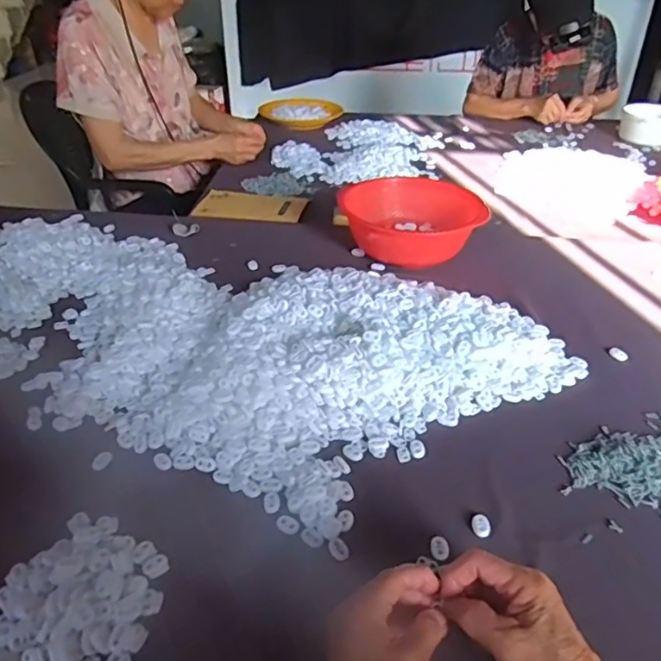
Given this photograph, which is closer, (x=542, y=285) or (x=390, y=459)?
(x=390, y=459)

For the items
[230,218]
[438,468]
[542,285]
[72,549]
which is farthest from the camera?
[230,218]

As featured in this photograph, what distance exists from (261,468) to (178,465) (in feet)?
0.290

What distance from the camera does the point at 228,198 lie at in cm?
124.3

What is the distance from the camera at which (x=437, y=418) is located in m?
0.672

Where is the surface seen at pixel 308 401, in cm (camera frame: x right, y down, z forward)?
(-2.5, 8.0, 66.4)

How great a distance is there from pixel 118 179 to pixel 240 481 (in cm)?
112.9

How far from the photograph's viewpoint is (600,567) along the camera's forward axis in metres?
0.524

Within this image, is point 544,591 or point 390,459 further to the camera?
point 390,459

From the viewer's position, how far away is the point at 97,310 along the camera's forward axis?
33.61 inches

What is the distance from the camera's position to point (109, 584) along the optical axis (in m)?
0.494

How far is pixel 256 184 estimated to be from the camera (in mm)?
1327

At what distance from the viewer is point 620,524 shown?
0.559 m

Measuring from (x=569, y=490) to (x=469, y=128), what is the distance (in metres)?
1.379

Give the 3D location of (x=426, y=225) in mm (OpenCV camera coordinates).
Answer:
(174, -189, 1065)

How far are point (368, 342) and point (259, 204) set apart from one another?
619 millimetres

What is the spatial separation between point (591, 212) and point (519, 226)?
19.1 centimetres

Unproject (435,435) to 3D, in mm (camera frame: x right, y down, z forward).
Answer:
(117, 117, 656)

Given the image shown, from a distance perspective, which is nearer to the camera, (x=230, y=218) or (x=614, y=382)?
(x=614, y=382)

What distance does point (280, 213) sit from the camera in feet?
3.891

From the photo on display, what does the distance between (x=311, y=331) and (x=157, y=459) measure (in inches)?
9.79

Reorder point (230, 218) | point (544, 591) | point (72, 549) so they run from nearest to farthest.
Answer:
1. point (544, 591)
2. point (72, 549)
3. point (230, 218)

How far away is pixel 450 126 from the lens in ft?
5.706
